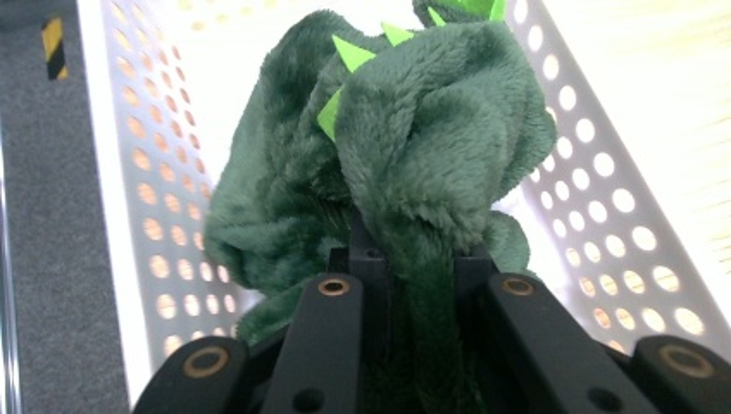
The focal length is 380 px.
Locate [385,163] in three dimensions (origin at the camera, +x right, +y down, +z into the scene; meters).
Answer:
(0.004, -0.009, 0.079)

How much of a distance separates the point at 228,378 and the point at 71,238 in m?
1.031

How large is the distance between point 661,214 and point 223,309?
167 mm

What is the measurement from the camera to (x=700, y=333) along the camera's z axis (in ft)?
0.376

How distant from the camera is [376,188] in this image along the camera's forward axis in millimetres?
81

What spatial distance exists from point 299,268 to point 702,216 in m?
0.201

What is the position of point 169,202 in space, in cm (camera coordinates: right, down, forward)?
(-7.9, -0.2, 15.0)

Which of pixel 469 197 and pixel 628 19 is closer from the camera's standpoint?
pixel 469 197

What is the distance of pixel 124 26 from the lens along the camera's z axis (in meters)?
0.160

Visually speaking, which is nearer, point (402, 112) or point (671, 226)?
point (402, 112)

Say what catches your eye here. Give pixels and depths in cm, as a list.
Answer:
- green plush toy [406, 147]: 8.0 cm
- white perforated basket [156, 173]: 14.8 cm

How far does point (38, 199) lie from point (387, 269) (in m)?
1.114

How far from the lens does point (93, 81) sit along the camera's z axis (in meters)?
0.134

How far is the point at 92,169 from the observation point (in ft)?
2.901

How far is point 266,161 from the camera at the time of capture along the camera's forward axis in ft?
0.400

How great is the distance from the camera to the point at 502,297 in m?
0.070

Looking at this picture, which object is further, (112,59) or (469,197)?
(112,59)

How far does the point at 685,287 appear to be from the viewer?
0.115m
